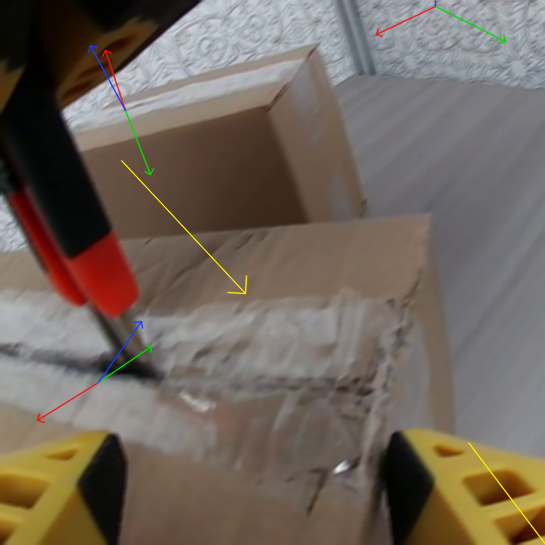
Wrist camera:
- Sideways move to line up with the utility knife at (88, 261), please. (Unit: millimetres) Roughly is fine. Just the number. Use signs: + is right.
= -39
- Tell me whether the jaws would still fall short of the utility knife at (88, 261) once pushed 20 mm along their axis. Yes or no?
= Yes.
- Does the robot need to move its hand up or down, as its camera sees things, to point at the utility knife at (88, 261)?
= up
